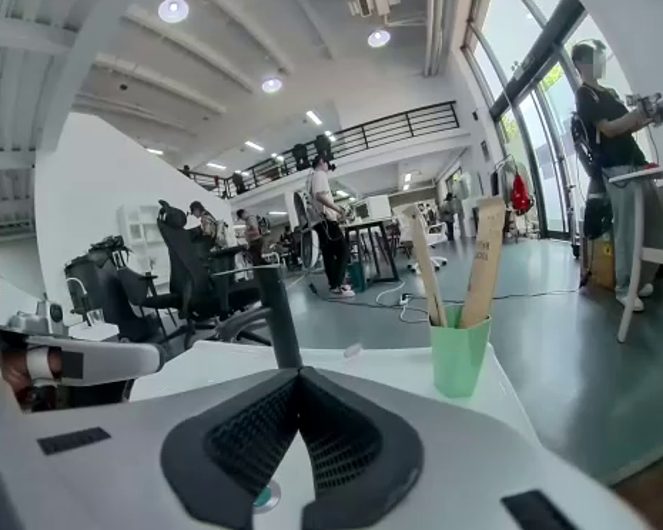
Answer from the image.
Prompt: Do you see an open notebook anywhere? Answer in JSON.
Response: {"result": false}

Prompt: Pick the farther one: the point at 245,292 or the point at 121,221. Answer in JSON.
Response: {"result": "point at 121,221"}

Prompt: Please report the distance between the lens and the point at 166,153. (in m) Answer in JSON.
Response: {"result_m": 6.54}

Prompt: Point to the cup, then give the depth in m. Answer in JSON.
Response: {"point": [459, 354], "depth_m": 0.20}

